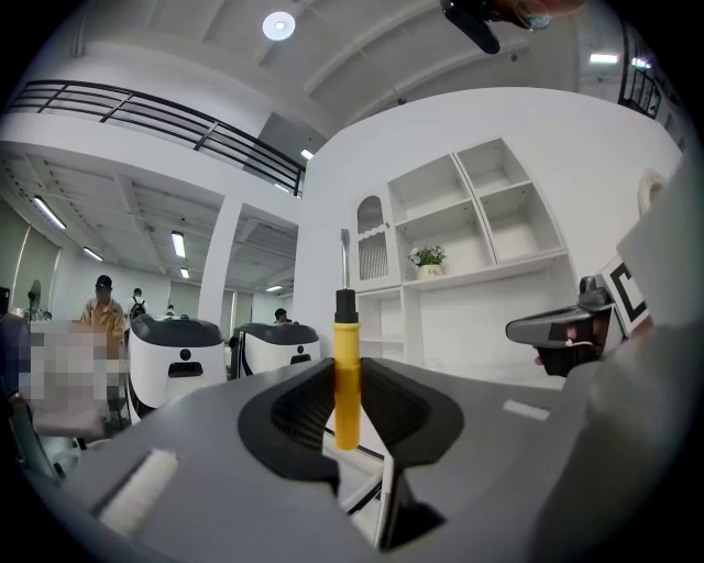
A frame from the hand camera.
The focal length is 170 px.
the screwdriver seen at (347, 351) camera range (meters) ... 0.105
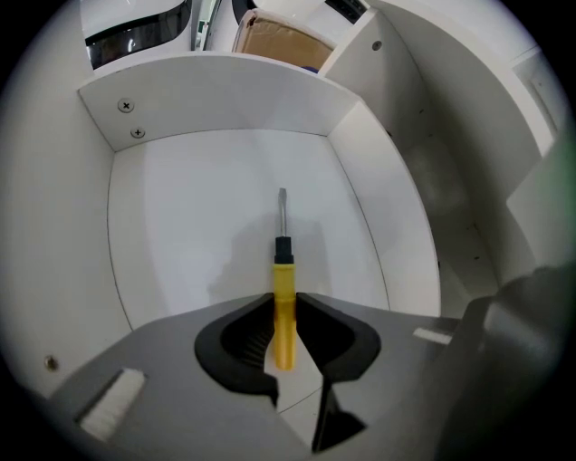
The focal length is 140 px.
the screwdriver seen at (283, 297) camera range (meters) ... 0.102
